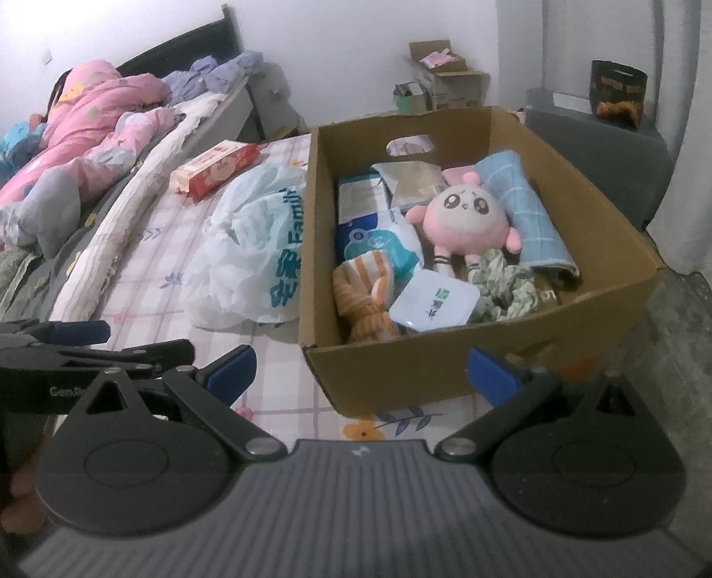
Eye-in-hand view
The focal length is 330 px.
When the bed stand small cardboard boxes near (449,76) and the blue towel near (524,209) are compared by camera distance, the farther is the bed stand small cardboard boxes.
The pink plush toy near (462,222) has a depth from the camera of 0.341 m.
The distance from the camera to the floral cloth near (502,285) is 0.284 m.
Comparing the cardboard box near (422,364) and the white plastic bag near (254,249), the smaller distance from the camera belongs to the cardboard box.
